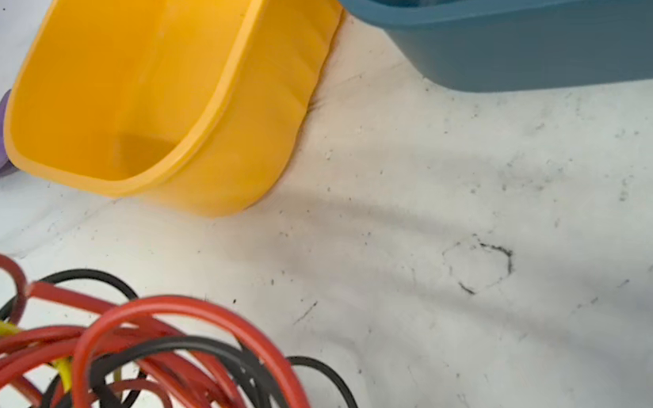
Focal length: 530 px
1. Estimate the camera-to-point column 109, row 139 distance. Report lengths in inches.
12.4 in
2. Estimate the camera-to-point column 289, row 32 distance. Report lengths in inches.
8.7 in
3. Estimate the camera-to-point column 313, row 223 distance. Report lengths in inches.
9.3 in
